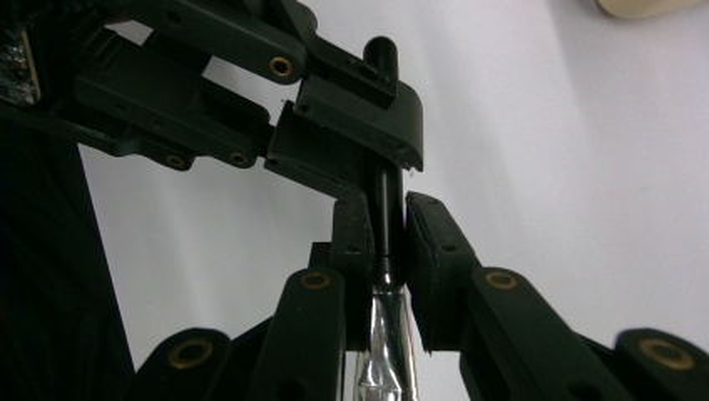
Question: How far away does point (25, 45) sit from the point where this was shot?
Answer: 3.3 inches

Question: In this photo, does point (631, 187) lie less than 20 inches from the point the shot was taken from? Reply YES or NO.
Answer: YES

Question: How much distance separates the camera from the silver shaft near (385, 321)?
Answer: 3.4 inches

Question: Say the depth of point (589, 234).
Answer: 7.6 inches

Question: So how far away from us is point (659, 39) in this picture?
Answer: 7.7 inches

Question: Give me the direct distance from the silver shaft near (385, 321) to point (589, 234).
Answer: 6.2 inches

